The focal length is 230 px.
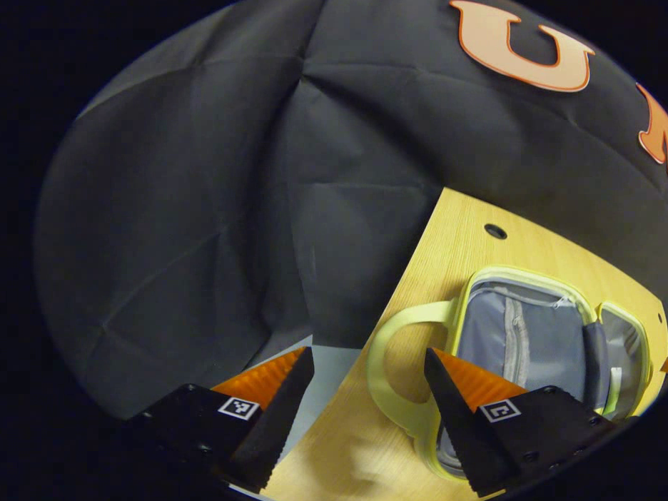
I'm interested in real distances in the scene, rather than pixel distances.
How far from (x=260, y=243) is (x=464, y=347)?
58.4 cm

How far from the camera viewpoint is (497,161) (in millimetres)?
411

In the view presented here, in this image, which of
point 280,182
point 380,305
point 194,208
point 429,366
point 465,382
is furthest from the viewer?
point 380,305

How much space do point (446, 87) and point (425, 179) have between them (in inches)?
11.98

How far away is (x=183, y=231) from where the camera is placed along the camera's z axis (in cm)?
41.1

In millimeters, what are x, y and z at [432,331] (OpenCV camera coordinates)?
(114, 110, 237)

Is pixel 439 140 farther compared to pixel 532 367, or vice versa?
pixel 439 140

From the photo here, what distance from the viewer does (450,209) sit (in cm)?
51.2

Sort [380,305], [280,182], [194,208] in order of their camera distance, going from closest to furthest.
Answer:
[194,208]
[280,182]
[380,305]

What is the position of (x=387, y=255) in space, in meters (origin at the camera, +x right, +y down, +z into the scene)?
(0.174, 0.017, 0.723)

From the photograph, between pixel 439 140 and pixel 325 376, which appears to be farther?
pixel 325 376

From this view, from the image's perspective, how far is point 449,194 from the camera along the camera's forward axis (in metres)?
0.576

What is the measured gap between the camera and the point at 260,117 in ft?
1.419

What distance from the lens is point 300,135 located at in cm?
51.9

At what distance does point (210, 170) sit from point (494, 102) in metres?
0.637

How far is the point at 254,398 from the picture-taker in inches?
3.04

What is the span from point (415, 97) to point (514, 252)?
0.471 m

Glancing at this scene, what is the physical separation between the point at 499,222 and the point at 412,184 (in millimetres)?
267

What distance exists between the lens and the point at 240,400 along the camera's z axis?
0.223ft

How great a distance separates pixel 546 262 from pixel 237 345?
96.5cm

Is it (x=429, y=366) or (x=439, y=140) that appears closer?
(x=429, y=366)

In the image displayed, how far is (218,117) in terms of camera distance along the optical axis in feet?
1.140

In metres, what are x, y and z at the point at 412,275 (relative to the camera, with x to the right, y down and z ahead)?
(0.123, 0.044, 0.340)
